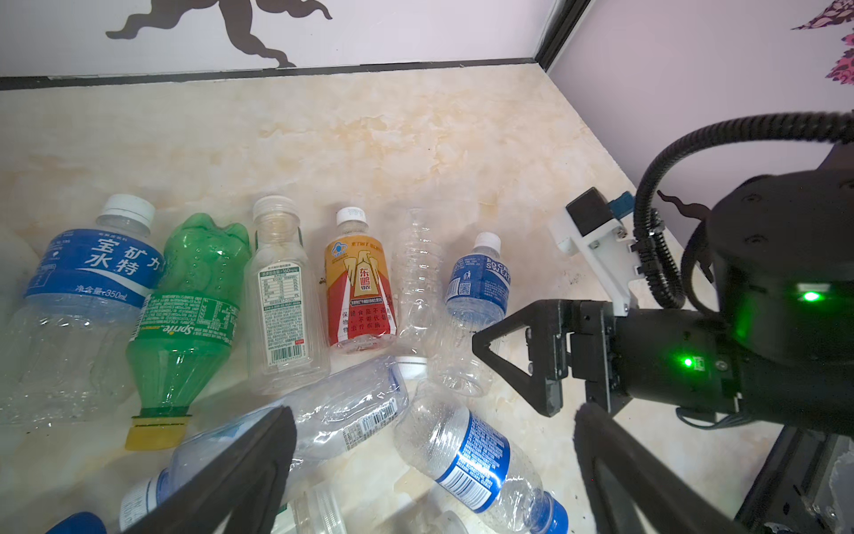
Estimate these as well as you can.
Is the gap between the fingertips and the blue-labelled bottle at (81,271) smaller than 20 inches?
yes
How far does the camera sit from the green bottle at (179,349) in inches?
8.1 inches
Which side would I find the green bottle at (179,349) on relative to my fingers, left or right?
left
